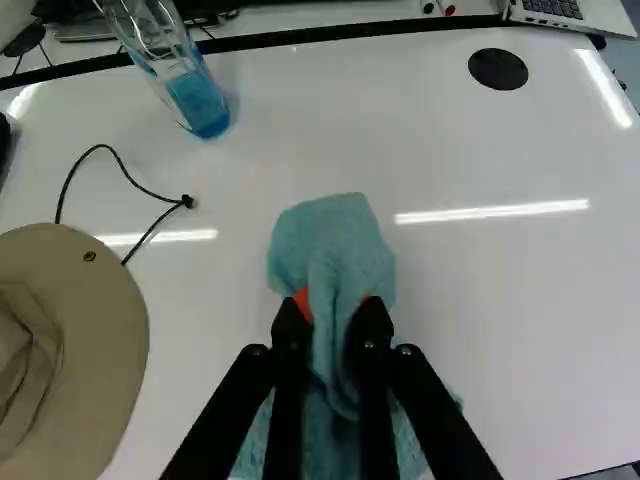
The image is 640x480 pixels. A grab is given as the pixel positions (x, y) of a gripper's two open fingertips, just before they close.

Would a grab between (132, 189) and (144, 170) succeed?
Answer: Yes

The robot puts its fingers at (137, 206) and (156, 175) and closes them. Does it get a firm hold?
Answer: Yes

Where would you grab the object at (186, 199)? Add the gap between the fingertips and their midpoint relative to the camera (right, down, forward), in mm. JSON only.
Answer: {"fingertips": [[135, 196], [151, 178]], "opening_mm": 31, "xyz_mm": [-238, -80, 305]}

